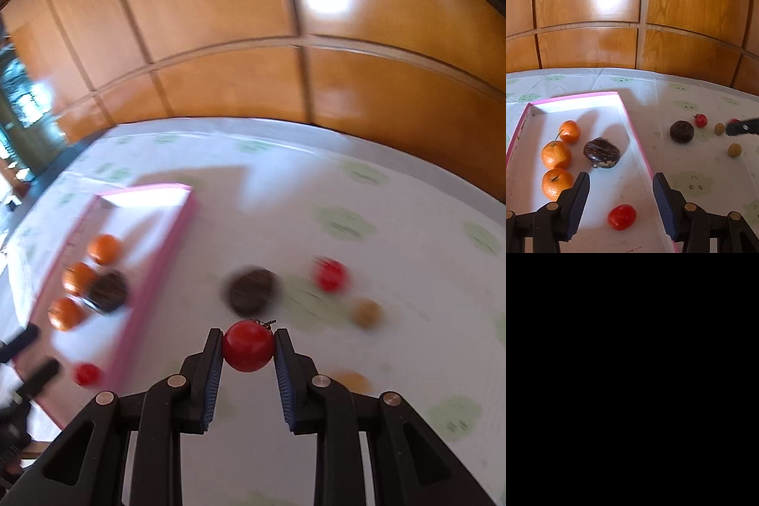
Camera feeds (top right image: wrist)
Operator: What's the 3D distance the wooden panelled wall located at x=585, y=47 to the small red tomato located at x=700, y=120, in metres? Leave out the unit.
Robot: 0.429
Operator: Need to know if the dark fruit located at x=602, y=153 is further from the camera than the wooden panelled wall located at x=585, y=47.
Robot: No
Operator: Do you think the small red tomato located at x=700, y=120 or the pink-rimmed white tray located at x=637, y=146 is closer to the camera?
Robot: pink-rimmed white tray
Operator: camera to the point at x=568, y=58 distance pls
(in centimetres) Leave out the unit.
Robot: 50.1
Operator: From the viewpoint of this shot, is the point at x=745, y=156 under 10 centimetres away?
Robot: No
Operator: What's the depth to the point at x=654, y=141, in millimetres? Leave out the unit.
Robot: 261
